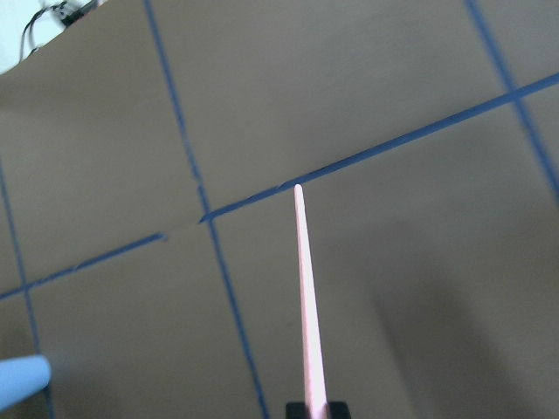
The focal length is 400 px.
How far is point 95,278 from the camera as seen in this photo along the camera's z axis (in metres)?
0.617

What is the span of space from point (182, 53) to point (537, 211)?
0.495m

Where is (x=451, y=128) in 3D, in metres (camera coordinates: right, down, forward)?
(0.190, -0.089, 0.450)

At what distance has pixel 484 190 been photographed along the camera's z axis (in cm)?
43.9

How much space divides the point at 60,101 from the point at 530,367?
29.41 inches

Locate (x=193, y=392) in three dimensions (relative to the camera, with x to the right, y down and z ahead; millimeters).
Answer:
(-117, 248, 544)

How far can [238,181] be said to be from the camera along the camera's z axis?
543 millimetres

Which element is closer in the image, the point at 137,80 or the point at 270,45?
the point at 270,45

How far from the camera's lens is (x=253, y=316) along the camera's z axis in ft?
1.733

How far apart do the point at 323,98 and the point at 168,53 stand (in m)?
0.248

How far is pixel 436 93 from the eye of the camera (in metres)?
0.464

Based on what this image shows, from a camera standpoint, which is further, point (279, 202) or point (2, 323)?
point (2, 323)

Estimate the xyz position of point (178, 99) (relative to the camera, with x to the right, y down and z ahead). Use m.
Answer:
(-0.147, -0.156, 0.581)

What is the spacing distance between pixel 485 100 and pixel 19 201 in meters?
0.729

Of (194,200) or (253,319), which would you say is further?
(194,200)

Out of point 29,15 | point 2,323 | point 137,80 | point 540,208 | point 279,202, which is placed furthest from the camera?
point 29,15

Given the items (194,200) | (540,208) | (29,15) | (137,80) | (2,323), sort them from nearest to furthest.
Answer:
(540,208) < (194,200) < (137,80) < (2,323) < (29,15)

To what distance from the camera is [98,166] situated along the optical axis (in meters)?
0.640

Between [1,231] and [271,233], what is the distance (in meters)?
0.510

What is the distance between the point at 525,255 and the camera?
1.374 ft

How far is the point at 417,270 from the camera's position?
0.457m

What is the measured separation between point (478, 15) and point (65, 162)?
0.631 metres

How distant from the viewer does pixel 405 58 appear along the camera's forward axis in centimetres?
47.9
